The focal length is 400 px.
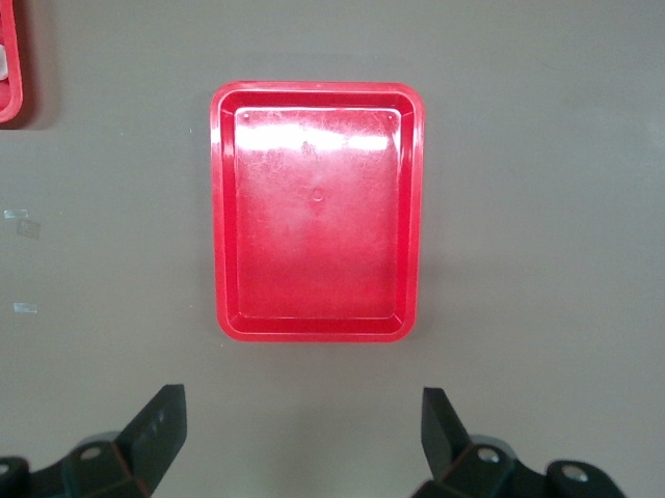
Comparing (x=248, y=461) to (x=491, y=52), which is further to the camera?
(x=248, y=461)

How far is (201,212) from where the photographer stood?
1.775 ft

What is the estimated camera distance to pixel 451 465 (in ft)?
0.366

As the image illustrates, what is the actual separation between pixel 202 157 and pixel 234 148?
4.5 cm

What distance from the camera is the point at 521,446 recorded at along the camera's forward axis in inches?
23.70

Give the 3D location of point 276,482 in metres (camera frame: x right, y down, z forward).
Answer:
(-0.089, 0.354, 0.608)

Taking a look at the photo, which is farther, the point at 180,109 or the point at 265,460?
the point at 265,460

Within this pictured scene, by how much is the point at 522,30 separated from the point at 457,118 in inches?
5.31

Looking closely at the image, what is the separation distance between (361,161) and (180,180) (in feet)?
0.793

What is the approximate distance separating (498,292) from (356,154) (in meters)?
0.275

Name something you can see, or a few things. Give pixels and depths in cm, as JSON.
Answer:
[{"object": "empty red tray", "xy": [221, 208], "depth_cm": 51.0}]

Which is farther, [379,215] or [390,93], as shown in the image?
[379,215]

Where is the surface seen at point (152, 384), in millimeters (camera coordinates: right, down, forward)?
(-266, 194, 580)

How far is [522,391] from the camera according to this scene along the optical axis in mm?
588

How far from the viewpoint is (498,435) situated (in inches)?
23.56

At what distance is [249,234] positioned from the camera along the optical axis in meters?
0.545

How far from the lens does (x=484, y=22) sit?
0.507 meters

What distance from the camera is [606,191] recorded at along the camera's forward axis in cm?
54.3
